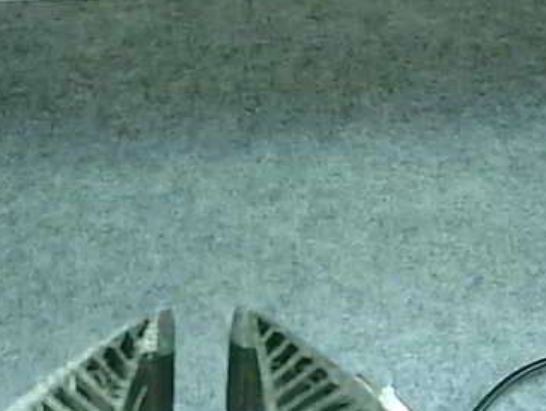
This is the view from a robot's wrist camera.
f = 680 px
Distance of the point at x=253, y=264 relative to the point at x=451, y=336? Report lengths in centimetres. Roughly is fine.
around 11 cm

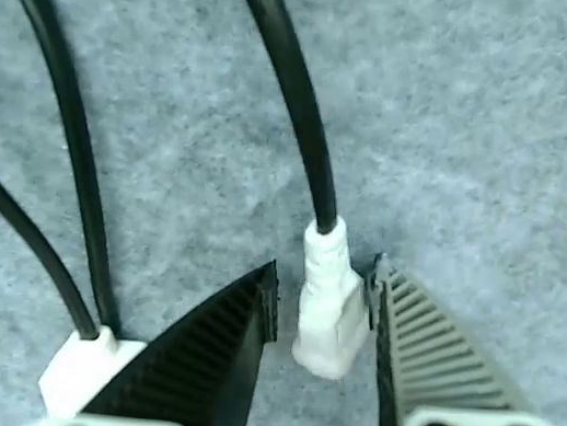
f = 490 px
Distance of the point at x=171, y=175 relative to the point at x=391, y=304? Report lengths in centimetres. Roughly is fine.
around 6 cm

